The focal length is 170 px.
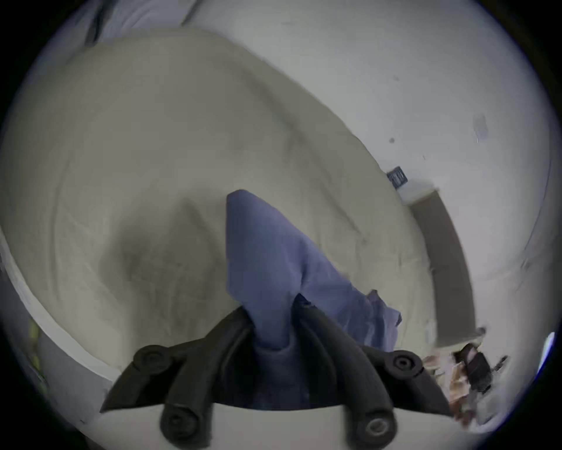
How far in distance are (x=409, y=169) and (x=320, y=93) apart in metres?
0.855

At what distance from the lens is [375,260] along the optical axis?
35.1 centimetres

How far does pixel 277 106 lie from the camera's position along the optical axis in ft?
1.173

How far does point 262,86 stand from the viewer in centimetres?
37.2

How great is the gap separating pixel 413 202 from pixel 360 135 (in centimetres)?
74.8

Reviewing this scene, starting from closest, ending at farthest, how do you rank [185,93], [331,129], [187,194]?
1. [187,194]
2. [185,93]
3. [331,129]

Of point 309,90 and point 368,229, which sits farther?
point 309,90

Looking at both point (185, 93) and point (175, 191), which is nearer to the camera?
point (175, 191)

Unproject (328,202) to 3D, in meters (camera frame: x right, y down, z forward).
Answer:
(0.090, -0.044, 0.307)

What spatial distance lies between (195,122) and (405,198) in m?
1.575

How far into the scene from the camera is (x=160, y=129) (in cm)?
15.4

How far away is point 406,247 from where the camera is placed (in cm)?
58.6

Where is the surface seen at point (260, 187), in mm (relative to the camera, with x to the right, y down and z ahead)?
(-28, -51, 219)

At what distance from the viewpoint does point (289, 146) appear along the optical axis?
30.0cm

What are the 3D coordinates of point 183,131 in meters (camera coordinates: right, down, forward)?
(-0.131, -0.126, 0.174)

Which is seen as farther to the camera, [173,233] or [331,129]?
[331,129]

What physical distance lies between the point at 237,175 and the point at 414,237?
105.3cm

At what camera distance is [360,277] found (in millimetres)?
289

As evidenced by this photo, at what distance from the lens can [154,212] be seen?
0.423ft

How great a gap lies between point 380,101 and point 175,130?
110.2cm

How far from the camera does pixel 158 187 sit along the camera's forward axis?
0.138 meters

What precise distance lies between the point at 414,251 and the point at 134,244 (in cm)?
98.9

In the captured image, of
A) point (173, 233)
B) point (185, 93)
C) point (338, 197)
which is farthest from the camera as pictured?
point (338, 197)
